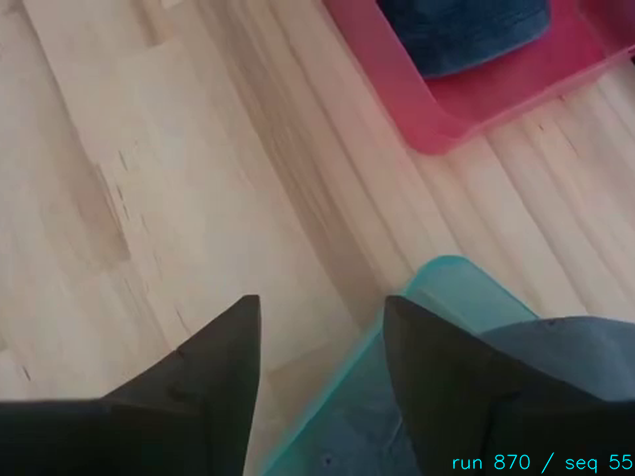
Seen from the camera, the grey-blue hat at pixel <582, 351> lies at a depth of 0.175 m.
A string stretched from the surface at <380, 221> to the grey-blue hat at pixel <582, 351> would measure 0.145 m.
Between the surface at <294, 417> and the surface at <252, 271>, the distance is 0.094 m.
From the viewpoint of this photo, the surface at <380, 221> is 0.293 m away.
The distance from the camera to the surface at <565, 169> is 0.312 m.
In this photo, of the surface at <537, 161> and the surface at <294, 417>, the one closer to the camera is the surface at <294, 417>.
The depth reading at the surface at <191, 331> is 0.268 m.
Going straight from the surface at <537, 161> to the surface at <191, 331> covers 0.265 m.
